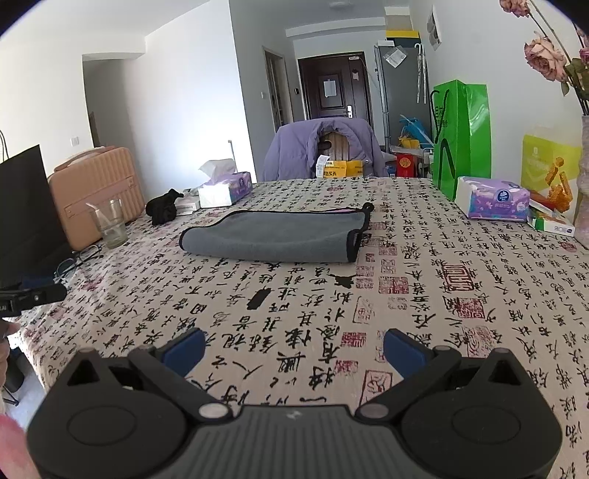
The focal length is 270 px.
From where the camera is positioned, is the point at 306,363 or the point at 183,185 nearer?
the point at 306,363

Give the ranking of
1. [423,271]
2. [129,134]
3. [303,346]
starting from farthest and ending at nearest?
[129,134] > [423,271] > [303,346]

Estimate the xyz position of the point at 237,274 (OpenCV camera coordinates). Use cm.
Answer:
(-8.1, 1.2, 37.0)

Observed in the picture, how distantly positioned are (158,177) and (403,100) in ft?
10.916

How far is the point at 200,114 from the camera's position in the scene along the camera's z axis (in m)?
2.740

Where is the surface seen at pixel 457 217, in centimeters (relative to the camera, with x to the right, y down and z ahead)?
(30.3, -9.2, 44.4)

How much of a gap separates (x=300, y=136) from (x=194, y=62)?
248.6cm

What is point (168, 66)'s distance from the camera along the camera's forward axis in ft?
8.060

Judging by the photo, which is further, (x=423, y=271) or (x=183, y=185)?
(x=183, y=185)

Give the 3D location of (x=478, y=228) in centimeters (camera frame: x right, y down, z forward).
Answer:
(31.4, -6.4, 39.3)

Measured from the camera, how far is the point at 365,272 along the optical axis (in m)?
0.332

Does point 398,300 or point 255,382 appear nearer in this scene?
point 255,382

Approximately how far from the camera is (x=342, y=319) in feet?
0.871

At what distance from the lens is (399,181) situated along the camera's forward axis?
69.1 centimetres

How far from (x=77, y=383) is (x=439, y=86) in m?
0.748

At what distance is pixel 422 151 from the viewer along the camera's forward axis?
1.792 metres

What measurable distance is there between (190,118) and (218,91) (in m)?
0.515

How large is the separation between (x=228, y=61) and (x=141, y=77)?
4.569 ft

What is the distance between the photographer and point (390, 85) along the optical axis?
244.2 centimetres

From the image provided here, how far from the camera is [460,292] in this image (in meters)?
0.267

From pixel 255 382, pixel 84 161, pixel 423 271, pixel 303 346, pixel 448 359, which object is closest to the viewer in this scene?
pixel 448 359

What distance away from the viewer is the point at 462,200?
0.449 meters

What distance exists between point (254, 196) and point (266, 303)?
19.35 inches
